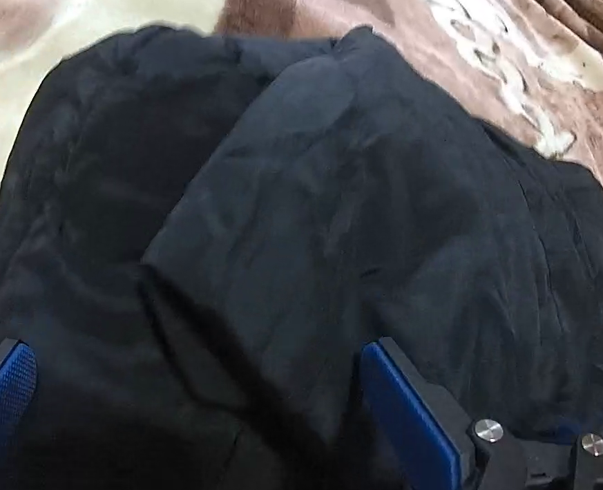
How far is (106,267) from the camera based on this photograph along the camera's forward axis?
0.402ft

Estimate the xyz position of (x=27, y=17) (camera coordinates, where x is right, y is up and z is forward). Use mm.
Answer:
(-160, 141, 192)

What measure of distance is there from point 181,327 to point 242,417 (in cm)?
3.4

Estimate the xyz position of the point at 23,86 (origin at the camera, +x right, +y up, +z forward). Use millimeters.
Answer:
(-148, 87, 183)

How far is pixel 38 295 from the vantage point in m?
0.113

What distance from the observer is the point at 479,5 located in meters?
0.545

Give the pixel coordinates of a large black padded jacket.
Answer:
[344,209]

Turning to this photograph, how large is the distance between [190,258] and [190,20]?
20.6 cm

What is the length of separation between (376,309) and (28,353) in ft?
0.352

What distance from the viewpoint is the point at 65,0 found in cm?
21.0

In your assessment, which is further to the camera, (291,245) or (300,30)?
(300,30)

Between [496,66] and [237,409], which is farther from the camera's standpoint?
[496,66]

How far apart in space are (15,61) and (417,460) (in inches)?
10.24

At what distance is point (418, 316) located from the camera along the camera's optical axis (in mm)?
140

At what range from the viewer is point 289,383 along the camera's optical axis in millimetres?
121

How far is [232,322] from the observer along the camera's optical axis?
12.0 centimetres

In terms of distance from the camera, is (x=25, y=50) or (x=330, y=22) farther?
(x=330, y=22)

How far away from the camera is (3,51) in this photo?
0.180 meters
